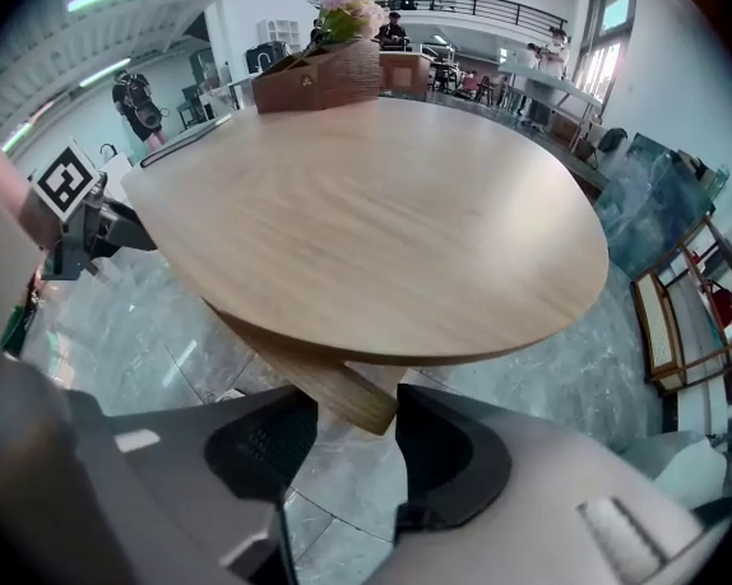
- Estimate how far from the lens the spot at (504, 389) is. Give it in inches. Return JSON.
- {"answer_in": 16.6}
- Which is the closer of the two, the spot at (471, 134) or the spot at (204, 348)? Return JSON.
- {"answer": "spot at (471, 134)"}
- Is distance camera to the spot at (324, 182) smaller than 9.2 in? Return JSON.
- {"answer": true}
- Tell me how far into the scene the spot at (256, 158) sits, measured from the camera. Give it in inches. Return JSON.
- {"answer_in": 4.7}
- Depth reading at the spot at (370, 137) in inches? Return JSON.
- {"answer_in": 5.3}
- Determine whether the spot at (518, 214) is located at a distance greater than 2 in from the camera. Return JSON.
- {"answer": true}
